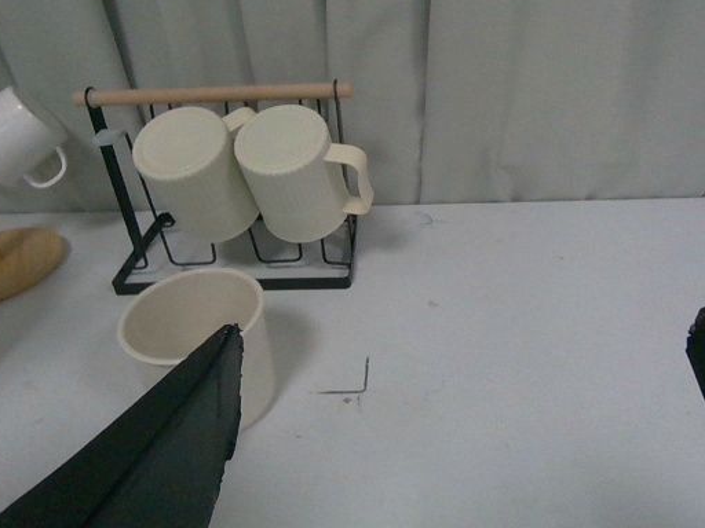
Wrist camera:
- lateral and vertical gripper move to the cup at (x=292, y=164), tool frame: 9 cm left, 11 cm down.
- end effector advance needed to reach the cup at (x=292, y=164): 30 cm.
